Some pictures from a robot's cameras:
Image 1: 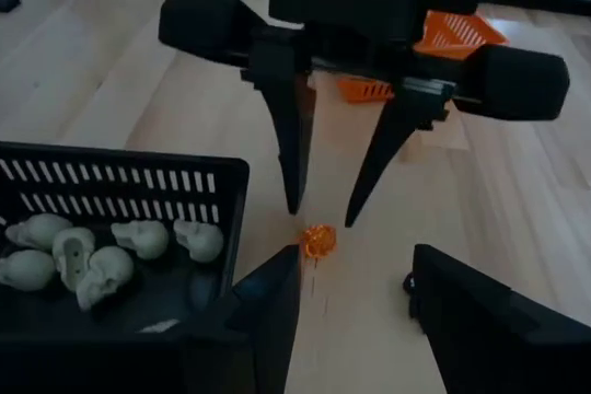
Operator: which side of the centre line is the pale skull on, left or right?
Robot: Left
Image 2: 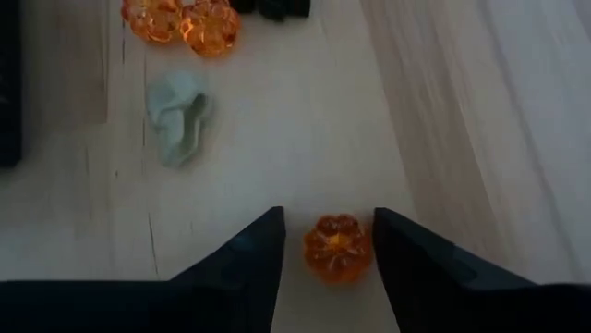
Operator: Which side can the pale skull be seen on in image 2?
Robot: Left
